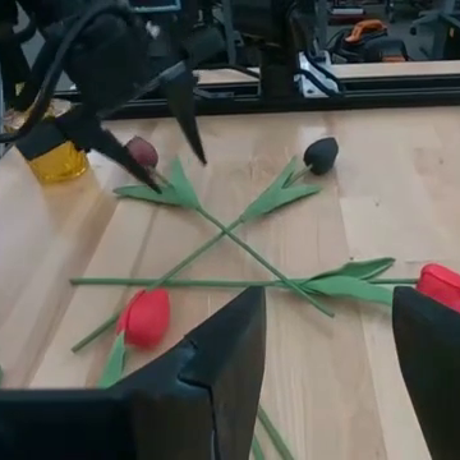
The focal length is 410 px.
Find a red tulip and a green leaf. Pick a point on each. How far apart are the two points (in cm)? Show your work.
Red tulip: pixel (146, 313), depth ≈ 29.2 cm
Green leaf: pixel (118, 352), depth ≈ 27.7 cm
Difference in the image plane ≈ 2.7 cm
Depth difference = 29.2 - 27.7 = 1.5 cm
Straight-line distance = √(difference in the image plane² + depth difference²) = √(2.7² + 1.5²) = 3.1 cm
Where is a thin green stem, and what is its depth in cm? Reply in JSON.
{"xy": [201, 210], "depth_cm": 41.3}
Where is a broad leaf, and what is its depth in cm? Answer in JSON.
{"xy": [364, 268], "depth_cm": 34.7}
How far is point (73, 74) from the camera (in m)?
0.273
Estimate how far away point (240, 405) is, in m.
0.078
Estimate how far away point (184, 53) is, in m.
0.334
